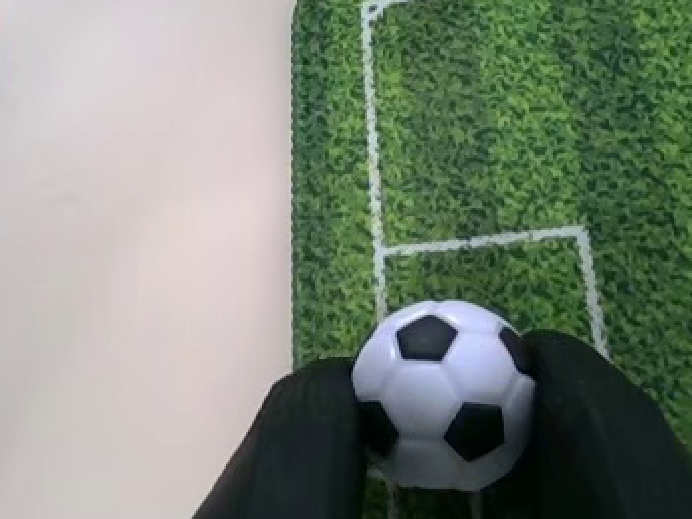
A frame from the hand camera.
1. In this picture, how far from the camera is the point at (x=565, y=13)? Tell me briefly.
The point at (x=565, y=13) is at a depth of 12.9 cm.
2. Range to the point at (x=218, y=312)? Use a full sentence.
The distance from the camera to the point at (x=218, y=312) is 12.1 cm.
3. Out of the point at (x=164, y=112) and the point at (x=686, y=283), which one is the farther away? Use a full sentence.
Comparing the point at (x=686, y=283) and the point at (x=164, y=112), the more distant object is the point at (x=164, y=112).
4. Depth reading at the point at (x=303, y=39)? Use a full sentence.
Looking through the camera, the point at (x=303, y=39) is about 13.7 cm away.
